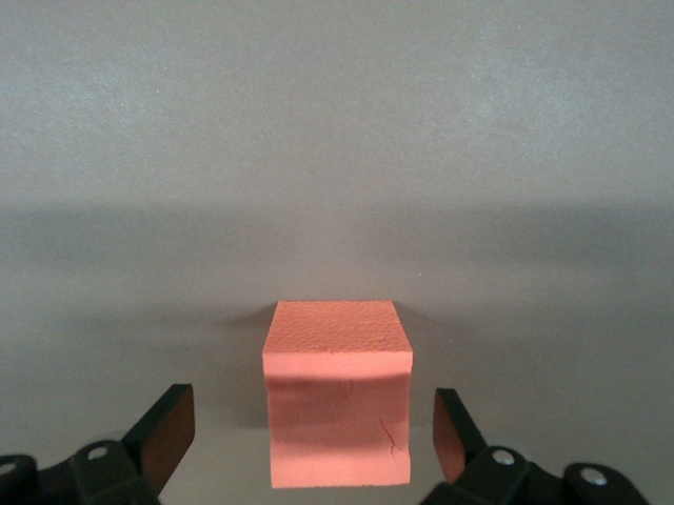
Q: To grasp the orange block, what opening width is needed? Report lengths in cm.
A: 5.2 cm
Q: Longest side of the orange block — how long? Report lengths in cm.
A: 8.0 cm
